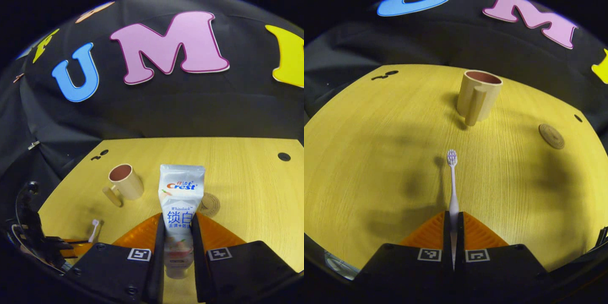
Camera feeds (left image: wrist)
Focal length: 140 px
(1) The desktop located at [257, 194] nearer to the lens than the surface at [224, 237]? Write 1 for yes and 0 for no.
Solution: 0
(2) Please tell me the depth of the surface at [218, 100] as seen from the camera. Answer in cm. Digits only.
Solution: 40.1
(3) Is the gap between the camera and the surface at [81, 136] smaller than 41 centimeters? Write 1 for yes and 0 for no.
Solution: 0
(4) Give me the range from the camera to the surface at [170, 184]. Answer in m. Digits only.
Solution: 0.120
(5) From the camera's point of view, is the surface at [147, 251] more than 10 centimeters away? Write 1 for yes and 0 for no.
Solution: 0
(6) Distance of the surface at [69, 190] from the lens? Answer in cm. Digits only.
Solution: 54.2
